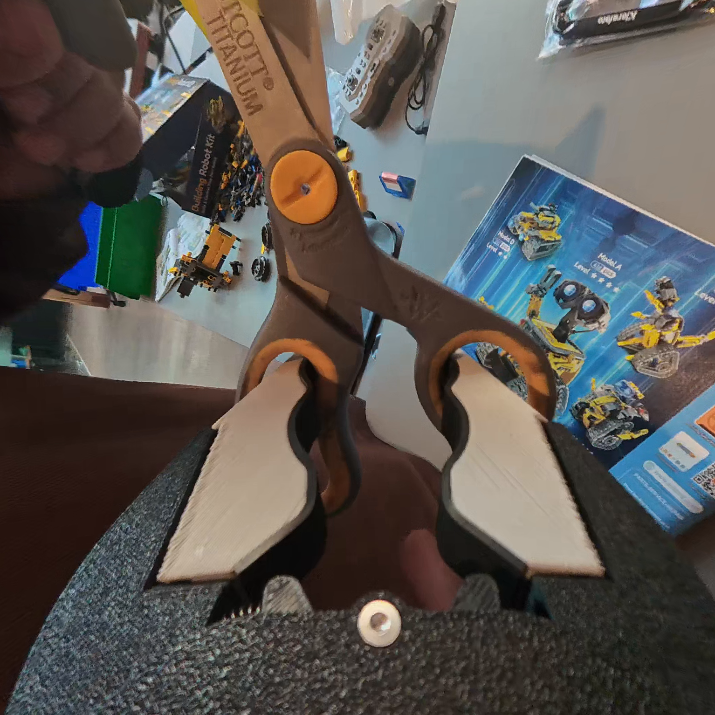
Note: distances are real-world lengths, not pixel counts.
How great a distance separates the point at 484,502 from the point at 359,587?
0.15 metres

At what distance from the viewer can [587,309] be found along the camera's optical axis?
0.19m

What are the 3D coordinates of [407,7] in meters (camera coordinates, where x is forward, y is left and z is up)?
(0.437, -0.059, 0.378)

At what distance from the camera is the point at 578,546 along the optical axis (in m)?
0.06

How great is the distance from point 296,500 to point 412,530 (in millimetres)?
170

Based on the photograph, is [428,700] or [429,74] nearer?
[428,700]

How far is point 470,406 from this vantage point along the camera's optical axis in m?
0.10

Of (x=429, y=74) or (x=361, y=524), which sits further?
(x=429, y=74)

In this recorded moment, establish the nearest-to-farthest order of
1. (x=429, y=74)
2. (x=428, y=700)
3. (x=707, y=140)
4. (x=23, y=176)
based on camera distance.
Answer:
(x=428, y=700), (x=707, y=140), (x=23, y=176), (x=429, y=74)

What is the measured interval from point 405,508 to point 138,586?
0.19 metres

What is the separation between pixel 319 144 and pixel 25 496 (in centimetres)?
20.3

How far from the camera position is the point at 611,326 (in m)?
0.18

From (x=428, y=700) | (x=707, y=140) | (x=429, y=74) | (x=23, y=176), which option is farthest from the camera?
(x=429, y=74)

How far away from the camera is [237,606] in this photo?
61 mm

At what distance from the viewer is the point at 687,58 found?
0.17m

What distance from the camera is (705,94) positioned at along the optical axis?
0.538ft

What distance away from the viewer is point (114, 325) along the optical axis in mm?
4841

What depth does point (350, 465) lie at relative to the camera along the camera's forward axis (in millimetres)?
125

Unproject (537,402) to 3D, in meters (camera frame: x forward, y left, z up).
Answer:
(0.119, -0.060, -0.015)

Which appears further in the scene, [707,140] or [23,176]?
[23,176]

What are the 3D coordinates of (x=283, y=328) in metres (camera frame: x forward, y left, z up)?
(0.111, 0.020, 0.008)

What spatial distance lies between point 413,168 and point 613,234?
0.887 feet

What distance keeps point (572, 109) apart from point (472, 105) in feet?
0.24
